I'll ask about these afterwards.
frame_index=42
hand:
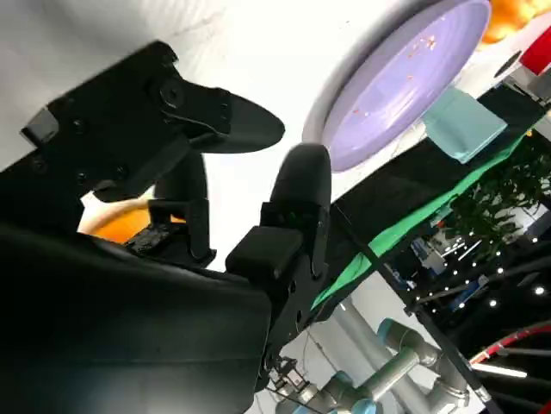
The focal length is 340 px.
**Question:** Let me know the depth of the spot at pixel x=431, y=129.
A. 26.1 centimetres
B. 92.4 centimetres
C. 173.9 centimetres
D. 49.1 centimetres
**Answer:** D

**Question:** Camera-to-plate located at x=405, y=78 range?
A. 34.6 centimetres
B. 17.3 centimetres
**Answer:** A

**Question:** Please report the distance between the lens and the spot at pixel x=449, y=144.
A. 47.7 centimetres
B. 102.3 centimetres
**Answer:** A

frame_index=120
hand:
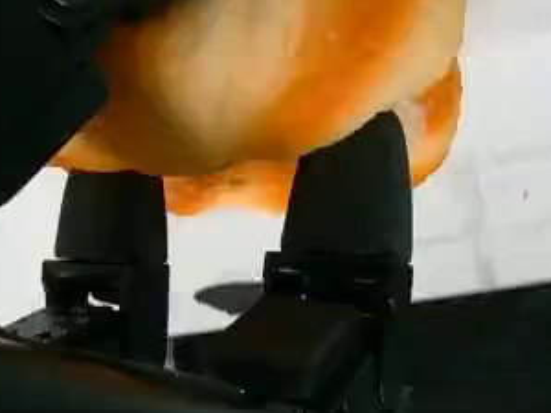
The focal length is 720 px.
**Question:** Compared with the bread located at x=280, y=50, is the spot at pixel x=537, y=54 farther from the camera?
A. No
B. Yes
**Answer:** B

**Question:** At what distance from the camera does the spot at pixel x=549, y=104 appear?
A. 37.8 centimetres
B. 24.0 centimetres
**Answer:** B

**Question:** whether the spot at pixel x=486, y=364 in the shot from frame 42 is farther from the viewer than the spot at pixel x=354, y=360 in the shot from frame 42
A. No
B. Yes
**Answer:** B

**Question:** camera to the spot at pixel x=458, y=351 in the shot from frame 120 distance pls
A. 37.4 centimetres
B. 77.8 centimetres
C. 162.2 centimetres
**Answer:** B

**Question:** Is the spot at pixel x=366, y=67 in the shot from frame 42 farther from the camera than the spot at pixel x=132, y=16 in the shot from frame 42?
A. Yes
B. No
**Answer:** A

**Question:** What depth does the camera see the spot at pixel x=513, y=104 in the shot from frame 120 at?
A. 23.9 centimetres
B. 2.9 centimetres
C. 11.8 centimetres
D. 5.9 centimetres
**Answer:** A

